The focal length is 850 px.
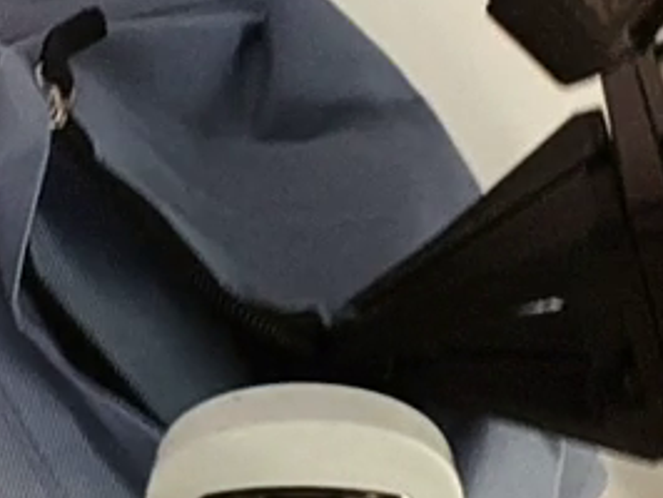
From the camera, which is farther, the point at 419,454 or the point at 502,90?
the point at 502,90

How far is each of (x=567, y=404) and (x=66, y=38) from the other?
6.11 inches

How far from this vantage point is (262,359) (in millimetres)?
203

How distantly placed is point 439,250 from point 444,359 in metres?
0.028

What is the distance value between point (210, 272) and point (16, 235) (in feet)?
0.160

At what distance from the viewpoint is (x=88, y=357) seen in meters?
0.188

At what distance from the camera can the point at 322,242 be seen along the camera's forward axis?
0.253m

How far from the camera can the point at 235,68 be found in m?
0.276

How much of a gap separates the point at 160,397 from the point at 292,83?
0.420 ft

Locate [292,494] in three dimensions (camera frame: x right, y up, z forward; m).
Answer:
(-0.004, -0.024, 0.081)

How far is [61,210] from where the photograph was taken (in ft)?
0.631

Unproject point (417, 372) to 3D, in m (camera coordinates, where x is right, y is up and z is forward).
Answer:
(0.020, -0.028, 0.191)

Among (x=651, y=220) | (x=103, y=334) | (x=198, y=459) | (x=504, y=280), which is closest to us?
(x=198, y=459)

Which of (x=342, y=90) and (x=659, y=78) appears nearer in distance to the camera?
(x=659, y=78)

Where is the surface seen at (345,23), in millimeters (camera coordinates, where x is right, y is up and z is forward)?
(5, 80, 294)

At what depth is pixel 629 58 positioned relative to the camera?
12.5cm

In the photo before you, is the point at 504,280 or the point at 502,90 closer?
the point at 504,280

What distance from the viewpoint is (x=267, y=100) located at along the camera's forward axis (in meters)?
0.276

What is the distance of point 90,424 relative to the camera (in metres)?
0.187

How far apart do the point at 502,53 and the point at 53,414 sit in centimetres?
42.1

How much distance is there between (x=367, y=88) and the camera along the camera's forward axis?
28.7cm

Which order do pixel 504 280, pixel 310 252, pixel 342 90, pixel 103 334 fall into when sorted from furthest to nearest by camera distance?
pixel 342 90
pixel 310 252
pixel 103 334
pixel 504 280

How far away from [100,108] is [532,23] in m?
0.131
